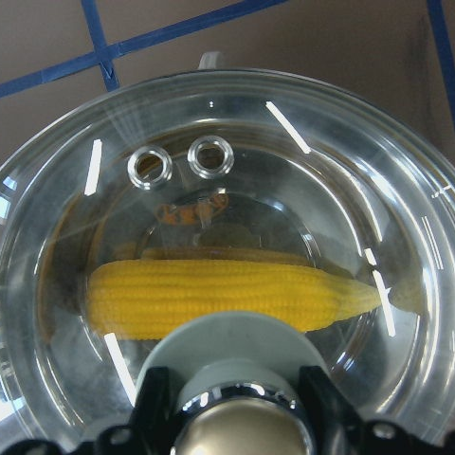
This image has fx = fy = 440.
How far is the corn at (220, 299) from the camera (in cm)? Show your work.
True size ≈ 15.5 cm
Edge pixels: (88, 299), (378, 299)
Size in the image = 378 - 88 = 290 px
Depth = focal length · true size / size in the image = 440 · 15.5 / 290 = 23.5 cm
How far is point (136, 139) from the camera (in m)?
0.212
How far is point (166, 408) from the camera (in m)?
0.137
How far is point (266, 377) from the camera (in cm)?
13.2
